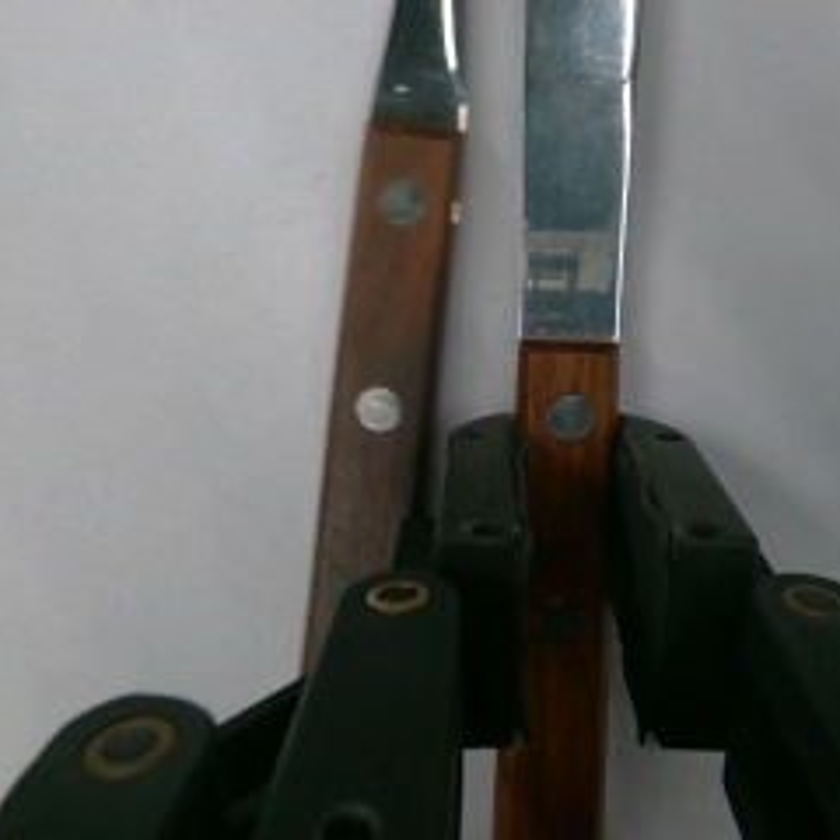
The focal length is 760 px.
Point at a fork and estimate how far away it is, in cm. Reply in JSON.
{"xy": [393, 330], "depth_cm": 9.8}
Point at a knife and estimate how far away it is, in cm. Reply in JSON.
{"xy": [568, 351], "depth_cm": 8.6}
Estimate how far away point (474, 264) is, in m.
0.106
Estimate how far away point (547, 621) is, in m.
0.088
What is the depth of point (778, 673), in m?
0.060
